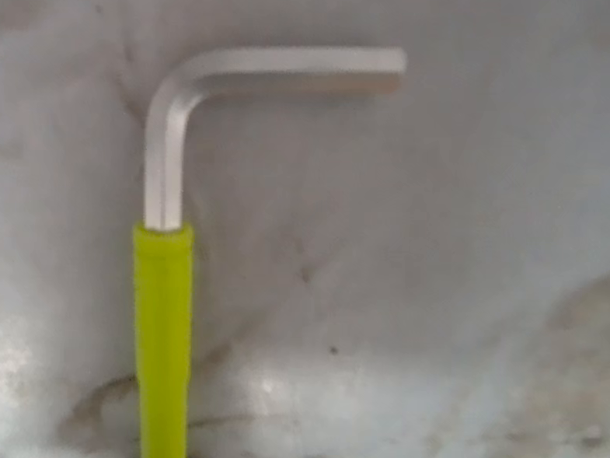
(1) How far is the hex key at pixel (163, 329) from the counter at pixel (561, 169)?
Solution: Roughly 6.0 centimeters.
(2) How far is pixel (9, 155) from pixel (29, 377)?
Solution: Roughly 3.4 centimeters.
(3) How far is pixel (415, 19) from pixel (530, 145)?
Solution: Roughly 2.4 centimeters.
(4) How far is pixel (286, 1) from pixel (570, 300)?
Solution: Roughly 6.2 centimeters.
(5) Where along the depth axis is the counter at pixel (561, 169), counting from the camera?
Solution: 8.6 centimeters or so.
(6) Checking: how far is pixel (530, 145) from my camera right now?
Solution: Pixel (530, 145) sits about 8.3 centimeters away.
